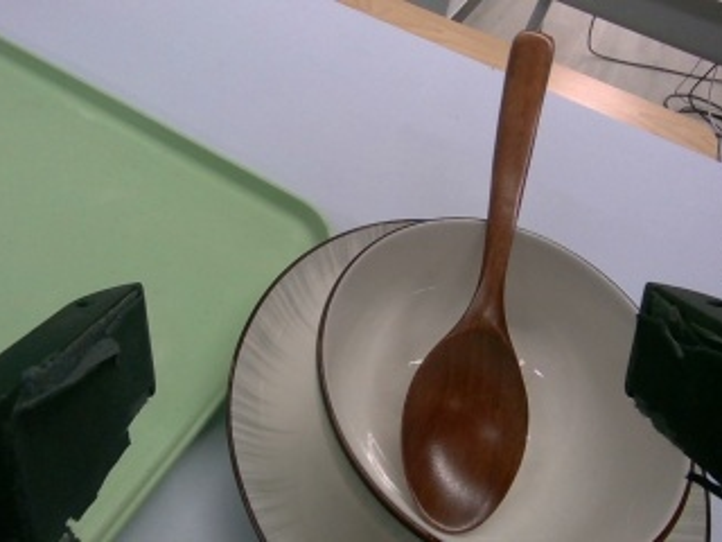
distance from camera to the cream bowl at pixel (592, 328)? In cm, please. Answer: 17.9 cm.
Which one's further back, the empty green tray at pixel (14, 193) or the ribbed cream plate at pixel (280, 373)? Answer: The empty green tray.
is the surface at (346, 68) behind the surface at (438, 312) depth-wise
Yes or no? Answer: Yes.
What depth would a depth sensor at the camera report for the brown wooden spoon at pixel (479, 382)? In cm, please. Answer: 17.0 cm.
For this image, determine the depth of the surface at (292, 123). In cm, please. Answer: 31.9 cm.
